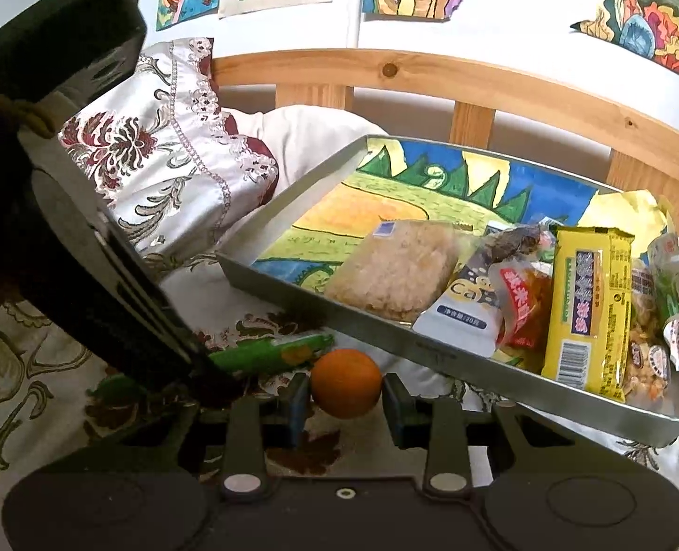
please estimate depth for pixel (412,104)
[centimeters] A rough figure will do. Roughly 39 cm from the viewpoint.
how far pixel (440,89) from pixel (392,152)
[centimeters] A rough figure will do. About 10 cm.
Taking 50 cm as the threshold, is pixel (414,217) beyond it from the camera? no
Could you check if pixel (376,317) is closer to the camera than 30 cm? yes
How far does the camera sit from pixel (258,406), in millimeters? It's 85 mm away.
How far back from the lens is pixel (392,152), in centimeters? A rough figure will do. Pixel (392,152) sits about 39 cm away.
